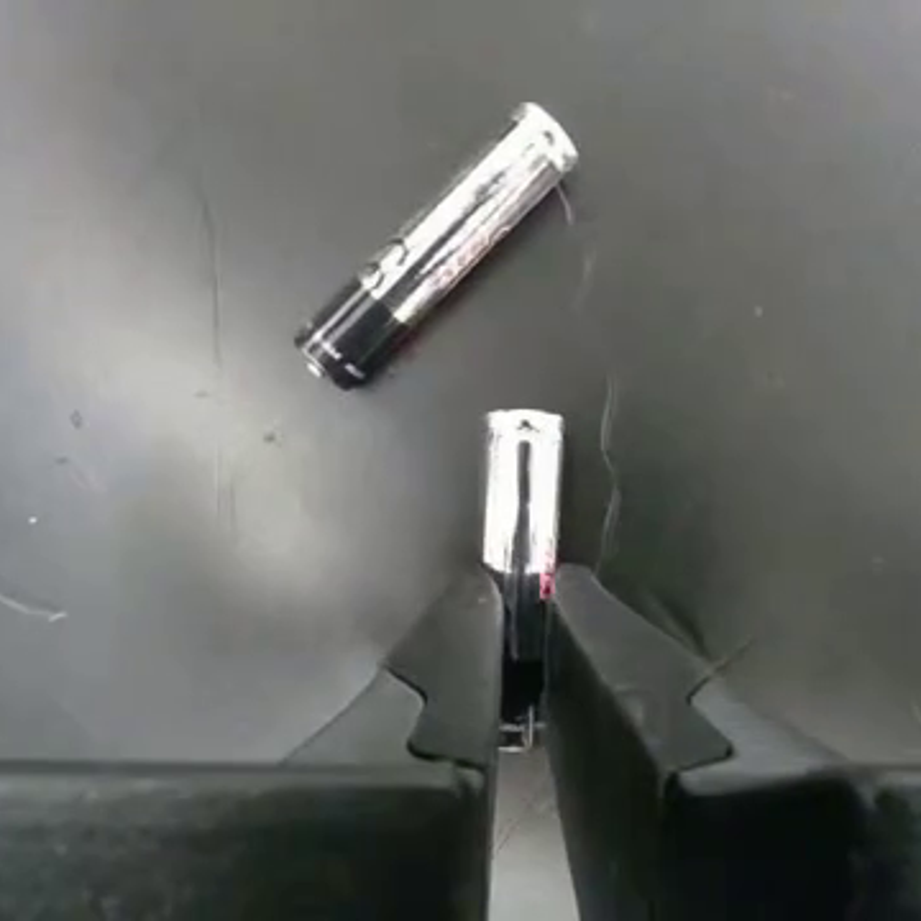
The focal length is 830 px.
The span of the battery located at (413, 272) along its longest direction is 4cm.
